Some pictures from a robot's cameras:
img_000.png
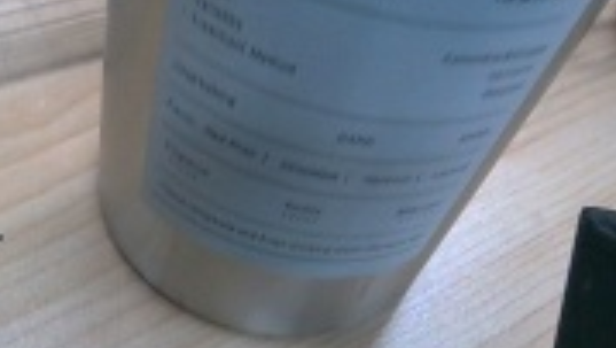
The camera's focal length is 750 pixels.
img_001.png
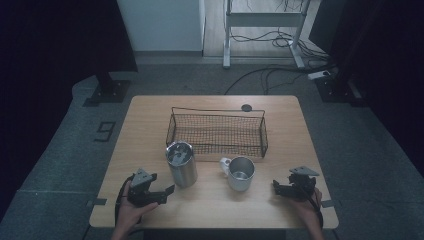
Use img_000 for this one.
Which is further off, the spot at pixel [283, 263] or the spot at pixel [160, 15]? Between the spot at pixel [283, 263] and the spot at pixel [160, 15], the one lying at greater depth is the spot at pixel [283, 263].
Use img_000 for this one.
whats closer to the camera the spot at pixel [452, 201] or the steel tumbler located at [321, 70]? Looking at the spot at pixel [452, 201] and the steel tumbler located at [321, 70], what sits nearer the lens is the steel tumbler located at [321, 70].
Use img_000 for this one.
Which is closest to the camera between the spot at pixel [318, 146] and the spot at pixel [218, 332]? In the comparison between the spot at pixel [318, 146] and the spot at pixel [218, 332], the closer to the camera is the spot at pixel [318, 146].
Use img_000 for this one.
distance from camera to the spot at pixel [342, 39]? The camera sees the spot at pixel [342, 39] at a depth of 10.8 centimeters.
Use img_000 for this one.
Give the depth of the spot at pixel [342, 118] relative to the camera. As far as I can tell, the spot at pixel [342, 118] is 11.8 centimeters from the camera.
